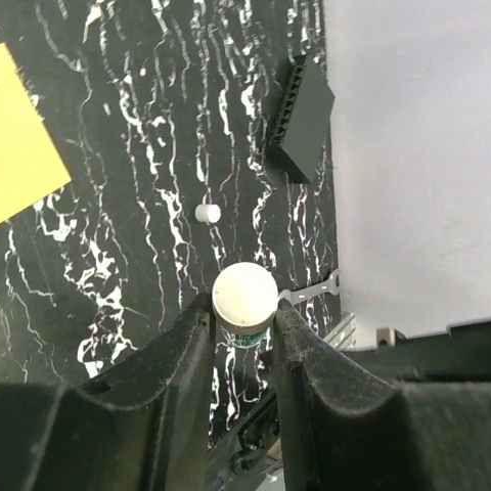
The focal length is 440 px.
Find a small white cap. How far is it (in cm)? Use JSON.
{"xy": [243, 286], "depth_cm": 11.9}
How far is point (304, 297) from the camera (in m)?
0.723
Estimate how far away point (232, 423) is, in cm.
59.3
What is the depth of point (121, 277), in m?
0.423
